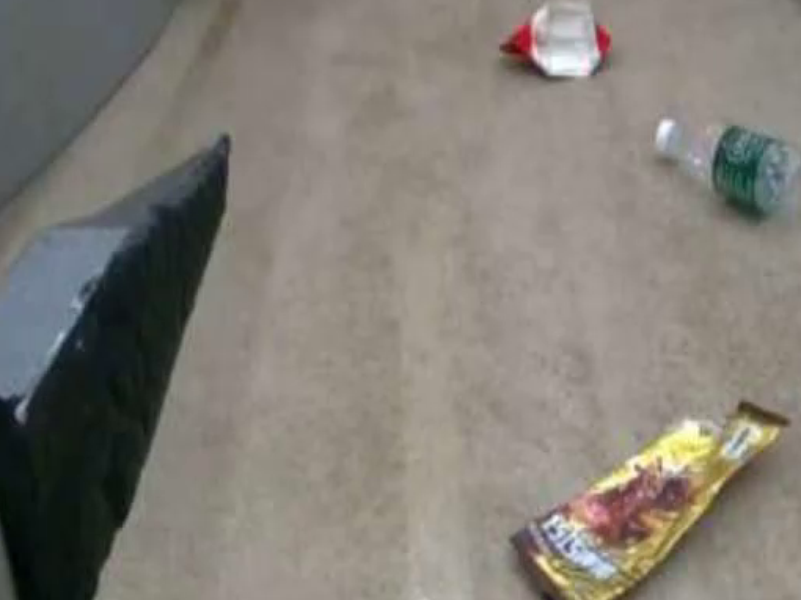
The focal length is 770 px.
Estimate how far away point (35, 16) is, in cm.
96.4
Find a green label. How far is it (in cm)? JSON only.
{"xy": [737, 167], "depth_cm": 81.2}
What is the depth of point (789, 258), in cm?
78.3
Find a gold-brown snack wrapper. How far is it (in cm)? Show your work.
Pixel: (649, 511)
Edges: (540, 584), (783, 421)
Apparent size = sqrt((783 - 540)**2 + (584 - 421)**2) = 293 px
Actual size ~ 20.9 cm
Depth = focal length * actual size / apparent size = 770 * 20.9 / 293 = 54.9 cm
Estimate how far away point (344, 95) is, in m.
1.108
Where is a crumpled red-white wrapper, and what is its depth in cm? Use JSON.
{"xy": [559, 40], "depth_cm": 110.6}
